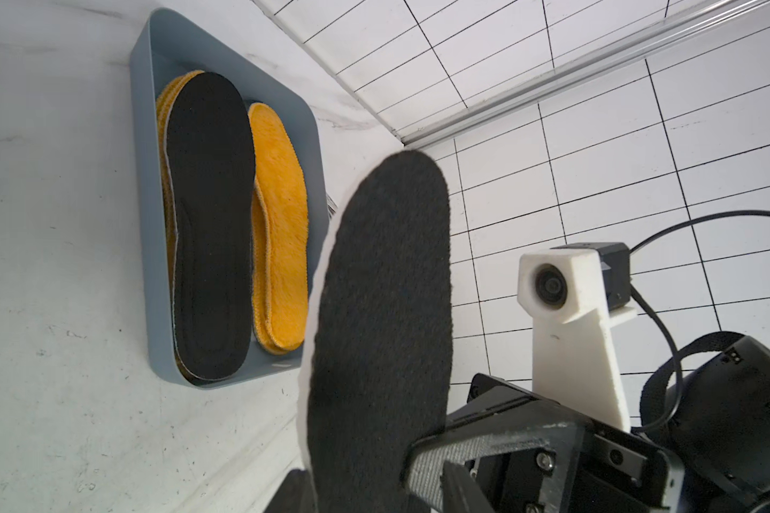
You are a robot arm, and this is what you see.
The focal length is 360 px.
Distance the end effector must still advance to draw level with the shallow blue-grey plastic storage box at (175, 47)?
10.9 inches
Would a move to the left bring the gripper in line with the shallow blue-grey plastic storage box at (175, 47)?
Yep
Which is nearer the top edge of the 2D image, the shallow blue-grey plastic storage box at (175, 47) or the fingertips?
The shallow blue-grey plastic storage box at (175, 47)
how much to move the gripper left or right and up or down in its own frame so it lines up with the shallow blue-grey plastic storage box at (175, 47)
6.1 inches to the left, 4.4 inches up
